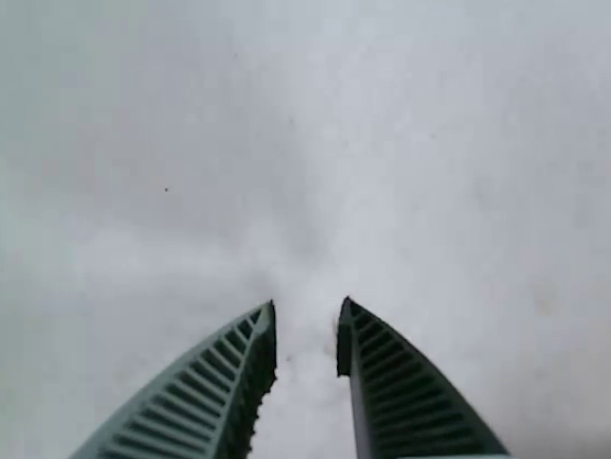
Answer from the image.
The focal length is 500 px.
The z-distance from the camera to point (433, 268) is 0.164 meters.
The z-distance from the camera to point (342, 3) is 0.140 meters.
The z-distance from the camera to point (393, 185) is 0.155 meters.
